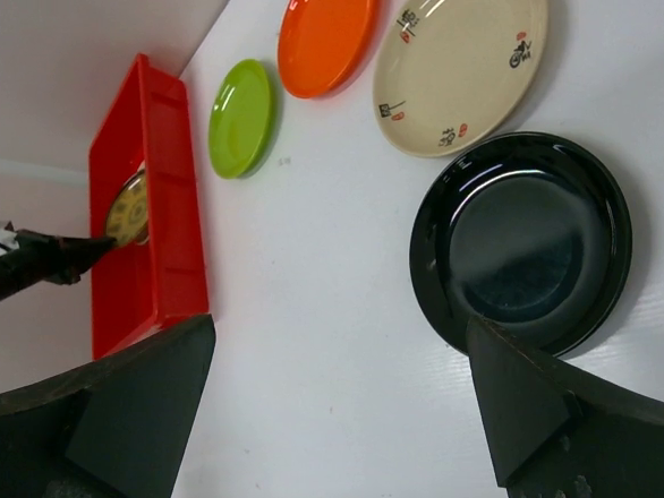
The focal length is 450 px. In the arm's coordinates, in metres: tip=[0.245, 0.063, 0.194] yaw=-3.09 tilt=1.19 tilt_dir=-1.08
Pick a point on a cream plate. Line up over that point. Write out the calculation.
Cream plate: at (457, 59)
Where the gripper would land: (558, 325)
Error right in the image ≈ -0.067 m
Error up in the image ≈ 0.203 m
Image right, in the arm's axes = (cos(yaw), sin(yaw)) = (cos(-3.09), sin(-3.09)) = (-0.999, -0.052)
Image up, in the arm's axes = (-sin(yaw), cos(yaw)) = (0.052, -0.999)
Move = error right * image right + error up * image up = -0.067 * (-0.999, -0.052) + 0.203 * (0.052, -0.999) = (0.077, -0.199) m
Target = tip + move = (0.245, 0.063) + (0.077, -0.199) = (0.322, -0.136) m
Length of the move = sqrt(0.077^2 + (-0.199)^2) = 0.213 m
Already lined up (within 0.02 m)? 0.213 >= 0.02, so no
